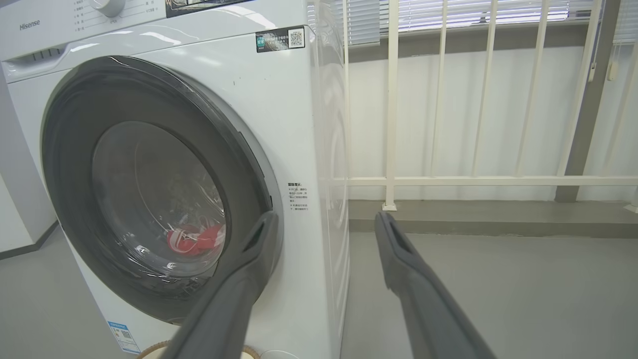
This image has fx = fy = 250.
Along the viewing direction, how far away is the point at (542, 309)?
[A] 0.163 m
[B] 0.347 m
[C] 1.559 m
[D] 0.735 m
Answer:
[D]
Along the viewing direction, how far away is the point at (498, 138)?
[A] 2.546 m
[B] 5.215 m
[C] 1.243 m
[D] 10.680 m
Answer:
[C]
Along the viewing direction, how far away is the point at (492, 79)?
[A] 0.321 m
[B] 1.169 m
[C] 0.169 m
[D] 0.613 m
Answer:
[B]
Along the viewing direction, how far away is the point at (234, 163)?
[A] 0.341 m
[B] 0.580 m
Answer:
[A]
